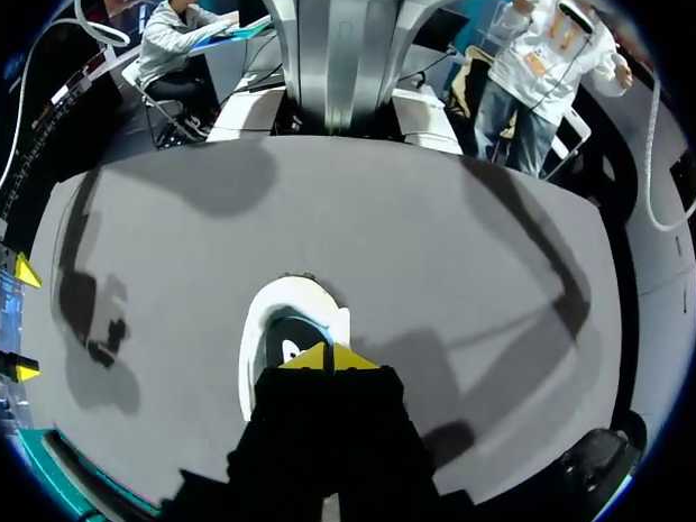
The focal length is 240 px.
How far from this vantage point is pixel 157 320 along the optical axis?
0.696 ft

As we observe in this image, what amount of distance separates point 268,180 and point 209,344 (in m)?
0.22

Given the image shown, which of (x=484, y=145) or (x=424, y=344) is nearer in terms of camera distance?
(x=424, y=344)

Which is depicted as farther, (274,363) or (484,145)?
(484,145)

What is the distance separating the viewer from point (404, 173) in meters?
0.32

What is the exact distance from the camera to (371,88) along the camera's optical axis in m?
0.51

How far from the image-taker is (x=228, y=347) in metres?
0.22

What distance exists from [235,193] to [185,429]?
0.31 metres

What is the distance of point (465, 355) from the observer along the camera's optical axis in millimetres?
241

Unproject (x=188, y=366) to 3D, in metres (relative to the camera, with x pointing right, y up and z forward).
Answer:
(-0.177, -0.119, 0.202)

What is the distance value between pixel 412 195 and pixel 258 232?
20.3 centimetres

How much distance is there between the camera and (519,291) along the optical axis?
0.906 feet

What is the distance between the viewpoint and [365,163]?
0.32 meters

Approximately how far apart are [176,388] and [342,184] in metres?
0.33

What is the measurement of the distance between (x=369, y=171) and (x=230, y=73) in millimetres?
943

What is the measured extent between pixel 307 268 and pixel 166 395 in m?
0.24

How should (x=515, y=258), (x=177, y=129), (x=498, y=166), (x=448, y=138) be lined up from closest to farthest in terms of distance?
(x=515, y=258), (x=498, y=166), (x=448, y=138), (x=177, y=129)

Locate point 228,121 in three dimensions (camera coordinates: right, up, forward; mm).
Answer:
(-384, 452, 603)

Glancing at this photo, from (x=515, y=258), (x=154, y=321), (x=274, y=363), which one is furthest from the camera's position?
(x=515, y=258)

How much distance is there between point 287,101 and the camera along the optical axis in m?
0.69

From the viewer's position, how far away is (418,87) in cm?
77.5

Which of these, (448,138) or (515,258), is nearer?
(515,258)

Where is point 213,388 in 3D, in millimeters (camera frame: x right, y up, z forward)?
(-143, -139, 199)
